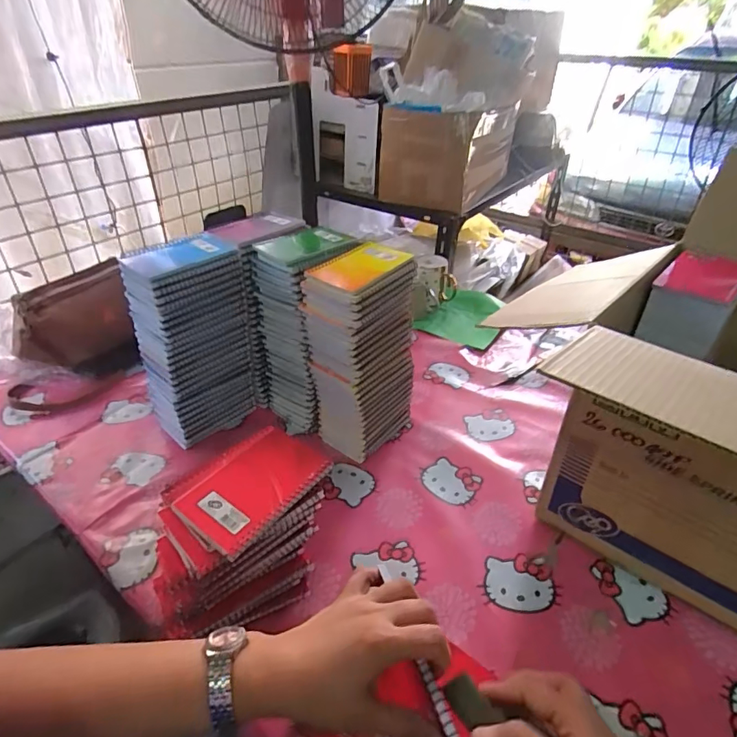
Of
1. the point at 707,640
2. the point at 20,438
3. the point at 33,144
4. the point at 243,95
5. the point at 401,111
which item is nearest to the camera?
the point at 707,640

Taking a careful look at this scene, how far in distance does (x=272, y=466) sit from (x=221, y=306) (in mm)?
302

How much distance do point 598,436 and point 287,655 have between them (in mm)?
382

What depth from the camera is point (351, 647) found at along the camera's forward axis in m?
0.329

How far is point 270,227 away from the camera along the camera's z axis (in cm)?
74.7

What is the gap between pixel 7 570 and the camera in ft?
3.526

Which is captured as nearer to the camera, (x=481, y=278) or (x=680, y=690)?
(x=680, y=690)

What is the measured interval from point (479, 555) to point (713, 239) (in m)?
0.507

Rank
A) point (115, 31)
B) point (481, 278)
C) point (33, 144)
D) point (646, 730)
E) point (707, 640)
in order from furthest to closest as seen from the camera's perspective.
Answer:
point (115, 31)
point (481, 278)
point (33, 144)
point (707, 640)
point (646, 730)

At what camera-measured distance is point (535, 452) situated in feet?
2.474

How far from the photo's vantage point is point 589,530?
0.595 meters

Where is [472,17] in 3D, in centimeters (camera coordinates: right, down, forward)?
(23.9, -80.7, 112.8)

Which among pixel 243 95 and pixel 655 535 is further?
pixel 243 95

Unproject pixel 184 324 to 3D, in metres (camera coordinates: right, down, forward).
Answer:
(-0.249, -0.060, 0.663)

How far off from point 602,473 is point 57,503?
0.704 metres

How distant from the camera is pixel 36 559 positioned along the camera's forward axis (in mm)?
1100

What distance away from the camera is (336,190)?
1.332m

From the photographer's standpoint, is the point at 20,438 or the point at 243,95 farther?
the point at 243,95

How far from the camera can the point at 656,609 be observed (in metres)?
0.552

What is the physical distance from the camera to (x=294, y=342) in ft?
2.320

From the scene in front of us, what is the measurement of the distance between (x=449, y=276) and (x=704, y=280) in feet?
1.877

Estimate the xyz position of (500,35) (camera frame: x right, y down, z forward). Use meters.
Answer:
(0.293, -0.735, 1.084)

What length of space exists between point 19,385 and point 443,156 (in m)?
0.938
